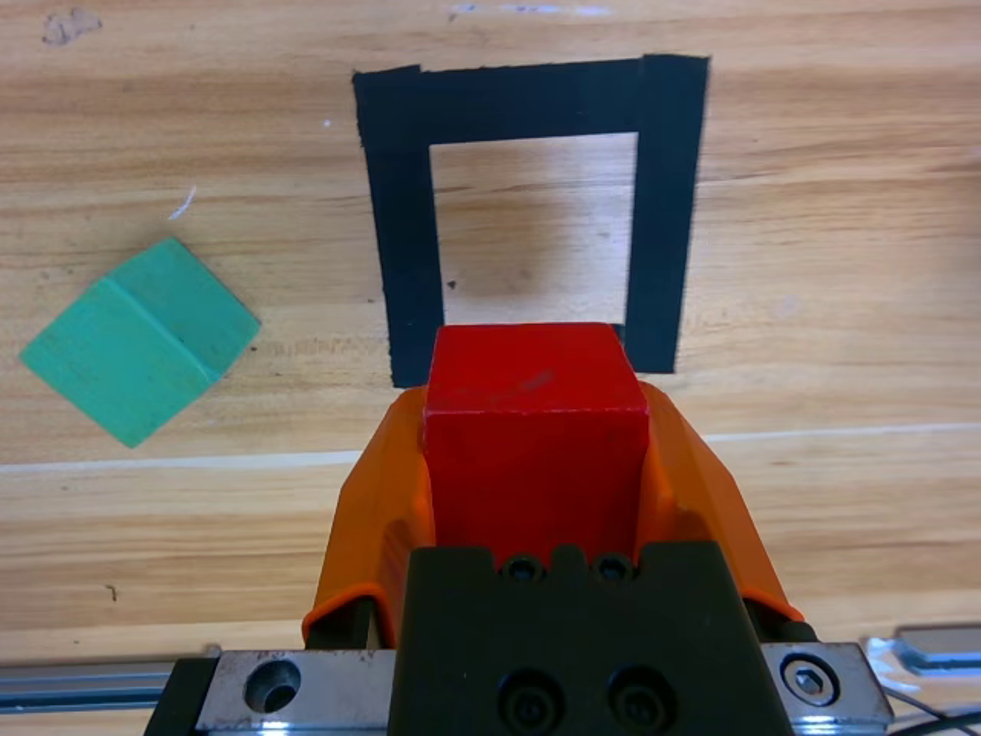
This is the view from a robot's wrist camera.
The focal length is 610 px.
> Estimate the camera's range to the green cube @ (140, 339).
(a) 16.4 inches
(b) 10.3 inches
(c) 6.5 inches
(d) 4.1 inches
c
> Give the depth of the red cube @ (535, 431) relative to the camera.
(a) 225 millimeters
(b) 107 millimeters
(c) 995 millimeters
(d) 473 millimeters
b
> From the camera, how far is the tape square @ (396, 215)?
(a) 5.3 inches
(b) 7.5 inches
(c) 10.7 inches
b
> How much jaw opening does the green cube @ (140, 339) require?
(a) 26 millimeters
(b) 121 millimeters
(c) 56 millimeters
c
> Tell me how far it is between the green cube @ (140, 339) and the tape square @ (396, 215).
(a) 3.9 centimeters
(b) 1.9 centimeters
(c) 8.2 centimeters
c
